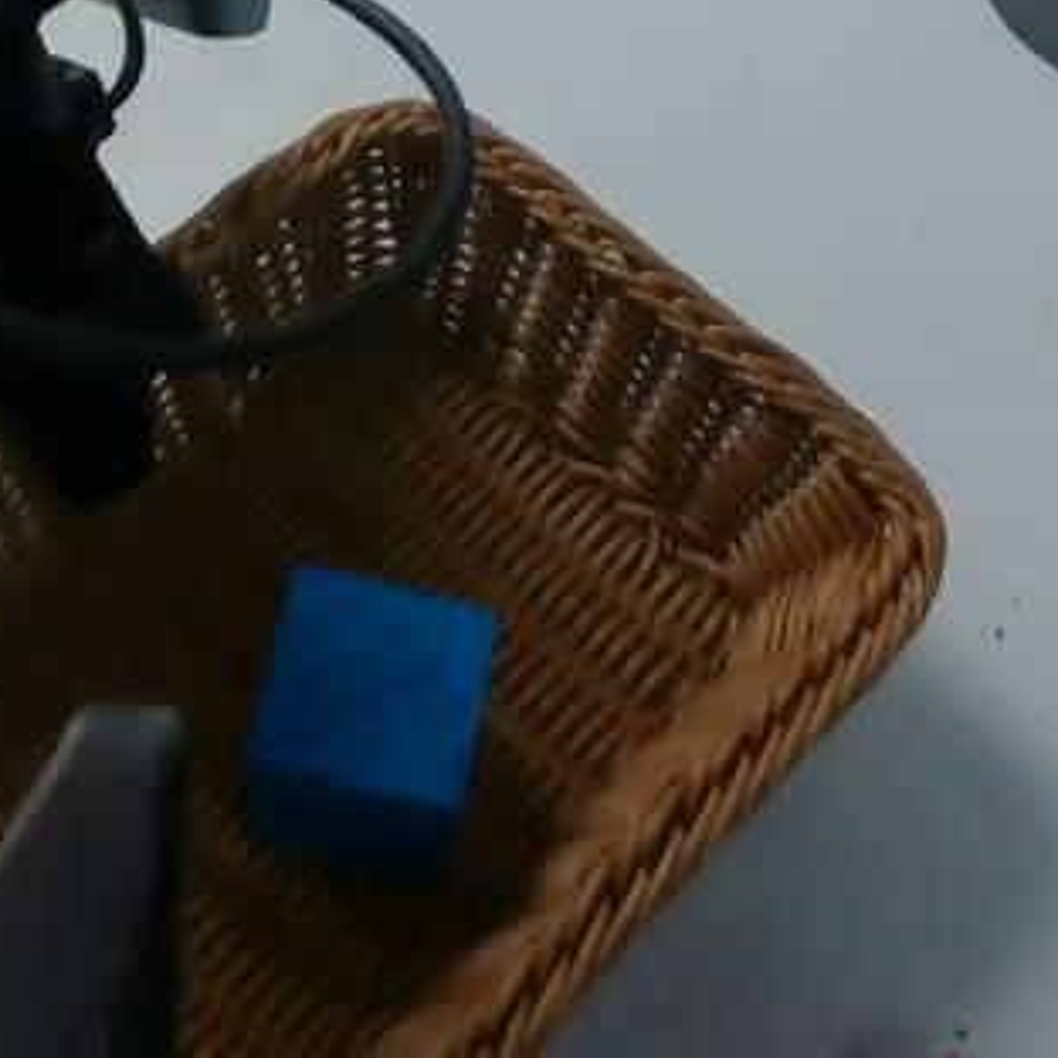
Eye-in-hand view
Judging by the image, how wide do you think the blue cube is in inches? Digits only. 1.9
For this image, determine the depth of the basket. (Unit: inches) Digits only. 20.6
